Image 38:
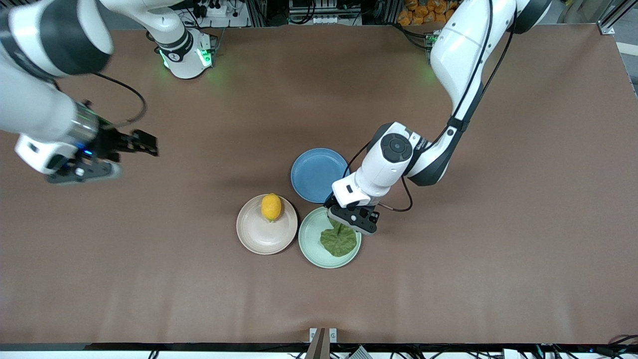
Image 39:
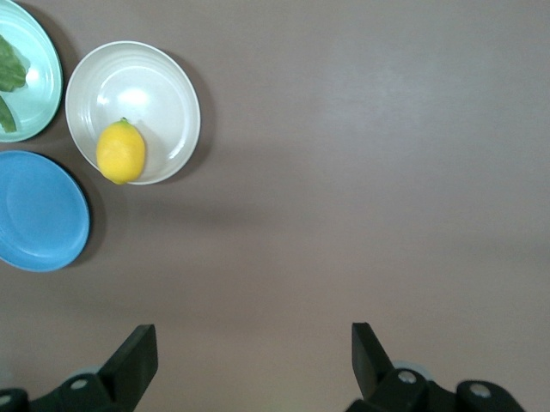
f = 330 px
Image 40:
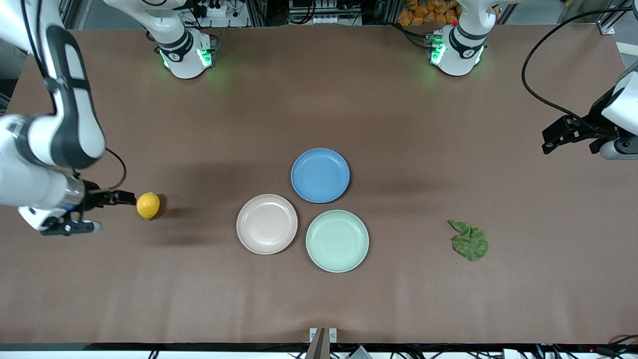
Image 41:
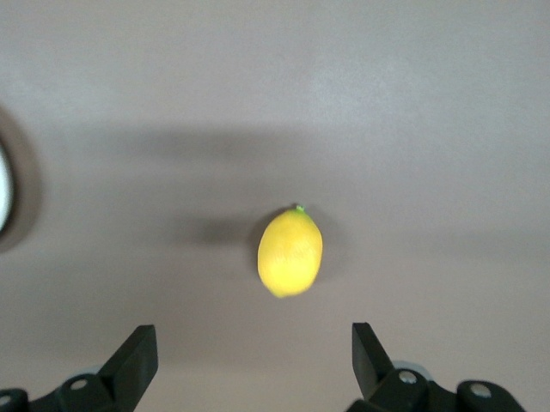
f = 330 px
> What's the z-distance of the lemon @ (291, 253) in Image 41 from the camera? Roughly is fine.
0.28 m
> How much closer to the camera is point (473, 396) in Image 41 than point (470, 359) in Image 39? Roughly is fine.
0.45 m
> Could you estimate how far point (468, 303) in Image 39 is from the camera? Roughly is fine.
0.52 m
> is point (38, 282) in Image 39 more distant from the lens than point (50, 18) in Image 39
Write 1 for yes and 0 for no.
1
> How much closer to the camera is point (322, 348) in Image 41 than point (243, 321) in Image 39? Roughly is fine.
0.19 m
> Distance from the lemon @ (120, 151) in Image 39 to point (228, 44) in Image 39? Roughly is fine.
0.21 m
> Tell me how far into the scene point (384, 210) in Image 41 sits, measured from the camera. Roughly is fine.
0.33 m
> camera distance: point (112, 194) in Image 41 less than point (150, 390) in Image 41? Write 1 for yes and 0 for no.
1
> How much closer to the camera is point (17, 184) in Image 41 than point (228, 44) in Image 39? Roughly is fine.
0.12 m
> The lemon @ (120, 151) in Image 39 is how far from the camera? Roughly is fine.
0.44 m
